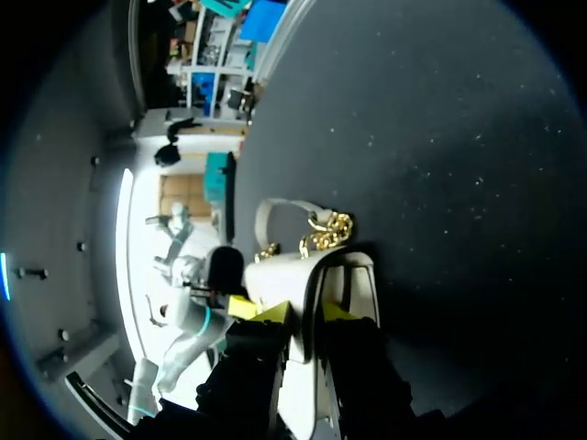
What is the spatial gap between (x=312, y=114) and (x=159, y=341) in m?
3.08

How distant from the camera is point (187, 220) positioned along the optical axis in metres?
1.30

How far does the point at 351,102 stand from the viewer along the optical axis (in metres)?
0.12

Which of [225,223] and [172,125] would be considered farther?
[172,125]

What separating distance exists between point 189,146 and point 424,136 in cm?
383.7

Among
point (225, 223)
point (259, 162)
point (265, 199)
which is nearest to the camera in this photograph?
point (265, 199)

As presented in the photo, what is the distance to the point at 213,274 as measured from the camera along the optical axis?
29.7 centimetres

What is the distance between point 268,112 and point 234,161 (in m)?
1.18

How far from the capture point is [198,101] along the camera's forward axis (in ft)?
8.79

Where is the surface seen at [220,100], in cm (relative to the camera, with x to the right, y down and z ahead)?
(-140.3, -216.5, 255.9)

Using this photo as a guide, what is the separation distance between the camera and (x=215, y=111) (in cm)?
281.9

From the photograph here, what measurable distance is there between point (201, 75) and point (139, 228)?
2570 millimetres

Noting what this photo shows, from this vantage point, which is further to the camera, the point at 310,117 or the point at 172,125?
the point at 172,125

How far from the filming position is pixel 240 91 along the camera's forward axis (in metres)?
1.55

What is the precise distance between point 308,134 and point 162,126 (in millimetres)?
3960

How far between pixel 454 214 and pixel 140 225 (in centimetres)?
362.8

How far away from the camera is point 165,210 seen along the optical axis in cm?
262.1

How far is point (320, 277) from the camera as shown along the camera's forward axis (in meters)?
0.10

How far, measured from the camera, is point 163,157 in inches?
88.47

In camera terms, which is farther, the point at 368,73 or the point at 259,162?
the point at 259,162

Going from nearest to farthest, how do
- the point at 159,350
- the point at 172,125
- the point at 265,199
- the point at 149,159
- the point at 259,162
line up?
the point at 265,199
the point at 259,162
the point at 159,350
the point at 172,125
the point at 149,159

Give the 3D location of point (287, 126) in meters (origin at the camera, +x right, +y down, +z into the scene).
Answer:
(-0.021, -0.134, 0.230)

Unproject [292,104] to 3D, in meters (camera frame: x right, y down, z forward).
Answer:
(-0.015, -0.161, 0.216)
